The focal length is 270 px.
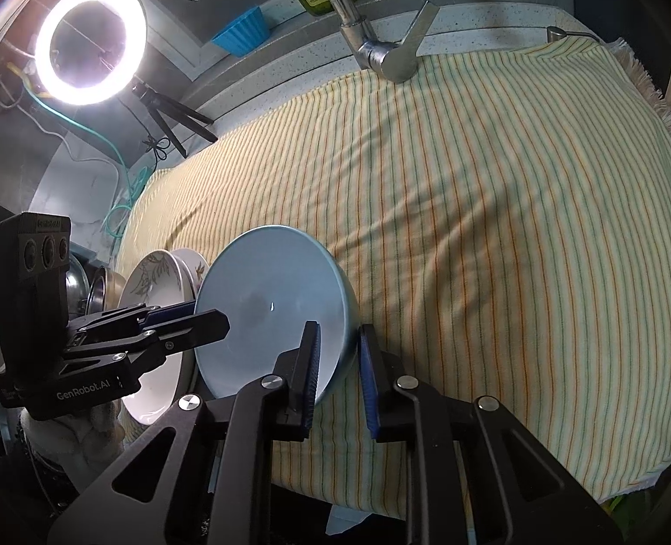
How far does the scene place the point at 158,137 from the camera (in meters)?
0.526

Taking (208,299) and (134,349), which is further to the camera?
(208,299)

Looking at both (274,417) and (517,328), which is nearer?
(274,417)

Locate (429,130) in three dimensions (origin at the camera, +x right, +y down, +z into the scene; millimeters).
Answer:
(79, -119, 194)

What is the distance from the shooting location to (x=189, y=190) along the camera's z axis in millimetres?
348

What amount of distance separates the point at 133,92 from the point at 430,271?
21.86 inches

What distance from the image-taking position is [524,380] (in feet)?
0.397

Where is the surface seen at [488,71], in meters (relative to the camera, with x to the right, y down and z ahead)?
(0.154, -0.200, 0.179)

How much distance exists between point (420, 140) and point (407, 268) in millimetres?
111

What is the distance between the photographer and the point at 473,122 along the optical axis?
17.7 centimetres

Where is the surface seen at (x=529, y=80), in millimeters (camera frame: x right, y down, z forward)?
(188, -183, 156)

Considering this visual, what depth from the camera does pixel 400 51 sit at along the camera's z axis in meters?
0.190

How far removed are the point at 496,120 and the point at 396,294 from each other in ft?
0.555

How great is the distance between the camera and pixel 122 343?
10.3 centimetres

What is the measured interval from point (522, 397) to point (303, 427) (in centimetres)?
13.5

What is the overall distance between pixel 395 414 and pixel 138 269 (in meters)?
0.312

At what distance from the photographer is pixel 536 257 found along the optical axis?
0.445ft

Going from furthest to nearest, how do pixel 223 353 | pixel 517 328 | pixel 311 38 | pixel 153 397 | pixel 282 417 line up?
pixel 311 38 > pixel 153 397 > pixel 223 353 > pixel 517 328 > pixel 282 417

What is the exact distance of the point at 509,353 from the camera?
0.131 meters

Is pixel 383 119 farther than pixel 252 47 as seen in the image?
No

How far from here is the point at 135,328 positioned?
5.96 inches

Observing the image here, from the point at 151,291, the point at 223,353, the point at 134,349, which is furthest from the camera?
the point at 151,291

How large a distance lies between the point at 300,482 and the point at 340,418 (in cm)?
7.0
